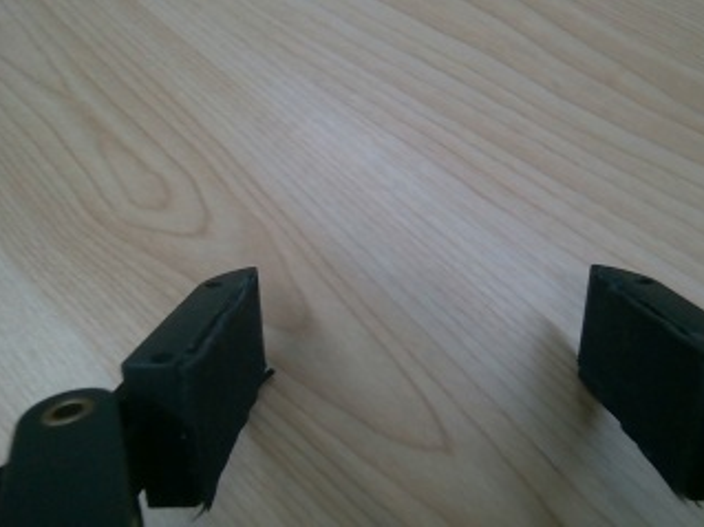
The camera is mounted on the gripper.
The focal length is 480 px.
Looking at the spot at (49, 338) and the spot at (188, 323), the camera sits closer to the spot at (188, 323).
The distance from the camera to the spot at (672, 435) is 6.3 centimetres.
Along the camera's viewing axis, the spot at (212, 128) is 13.8 centimetres out.
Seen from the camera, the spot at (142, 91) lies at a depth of 14.6 centimetres.
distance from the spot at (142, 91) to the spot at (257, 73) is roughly 3.4 centimetres
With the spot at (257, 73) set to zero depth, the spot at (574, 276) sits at -3.5 centimetres.
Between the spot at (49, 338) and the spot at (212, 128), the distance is 6.7 centimetres.
